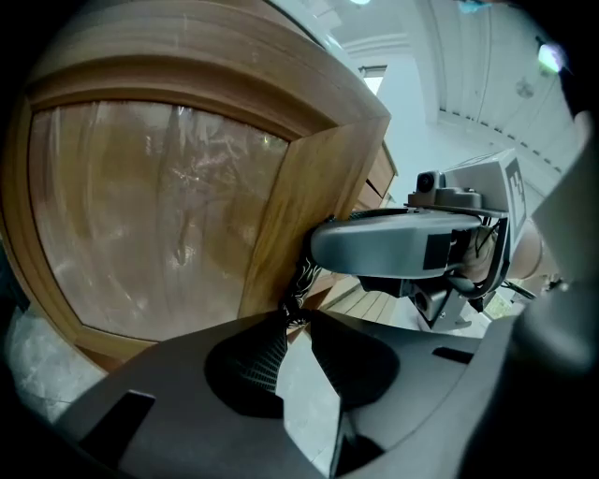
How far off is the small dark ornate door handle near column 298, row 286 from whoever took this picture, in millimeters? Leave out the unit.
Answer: 105
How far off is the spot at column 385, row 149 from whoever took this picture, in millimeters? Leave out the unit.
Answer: 205
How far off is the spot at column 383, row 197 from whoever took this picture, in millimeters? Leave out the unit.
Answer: 316
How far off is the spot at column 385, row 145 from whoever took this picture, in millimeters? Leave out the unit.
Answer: 195
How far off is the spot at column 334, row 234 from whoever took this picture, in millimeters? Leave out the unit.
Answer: 66
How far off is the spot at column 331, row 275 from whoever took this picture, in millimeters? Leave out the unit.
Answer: 369
